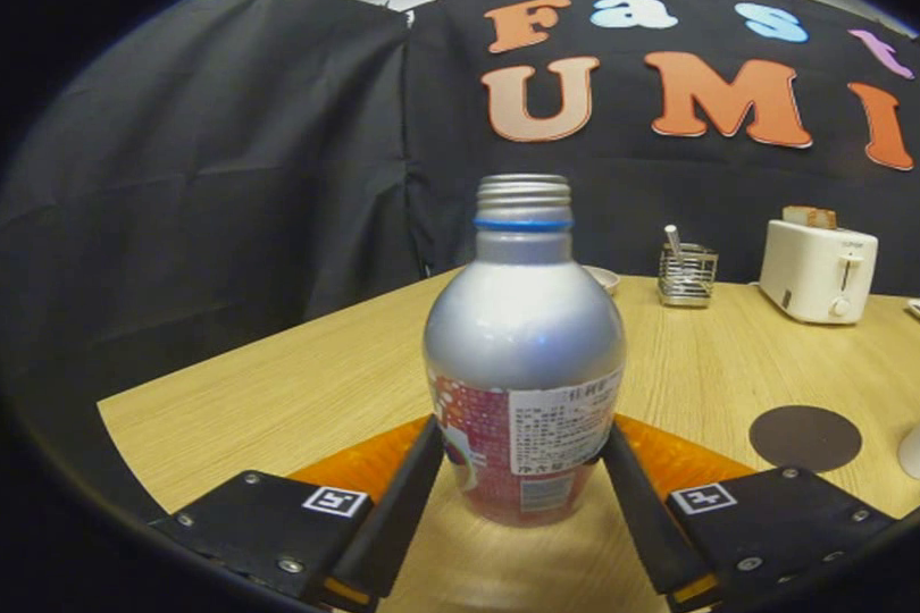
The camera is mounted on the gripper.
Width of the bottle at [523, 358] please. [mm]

about 65 mm

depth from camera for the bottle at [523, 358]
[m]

about 0.102 m

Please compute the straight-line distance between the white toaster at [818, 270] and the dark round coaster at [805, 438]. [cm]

about 31.5 cm

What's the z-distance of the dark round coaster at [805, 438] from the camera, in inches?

about 7.3 in

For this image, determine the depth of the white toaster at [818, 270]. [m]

about 0.372 m

